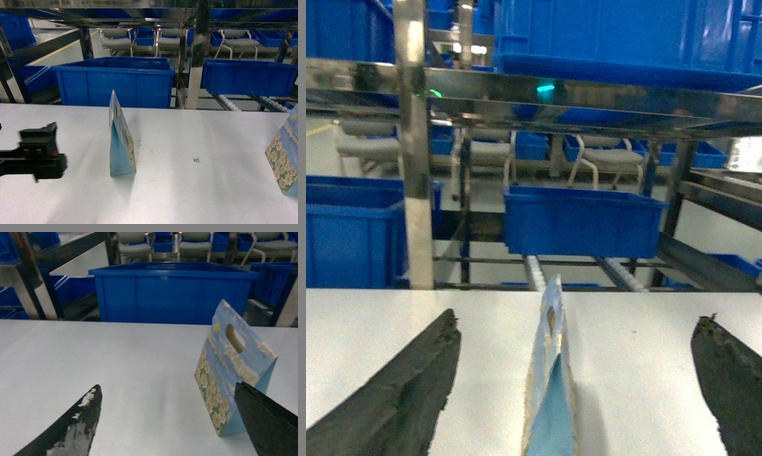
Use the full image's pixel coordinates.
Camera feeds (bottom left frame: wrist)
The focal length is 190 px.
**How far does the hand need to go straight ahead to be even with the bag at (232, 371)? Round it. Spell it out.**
Eleven centimetres

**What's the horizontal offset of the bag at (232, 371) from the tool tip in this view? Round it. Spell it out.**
Right by nine centimetres

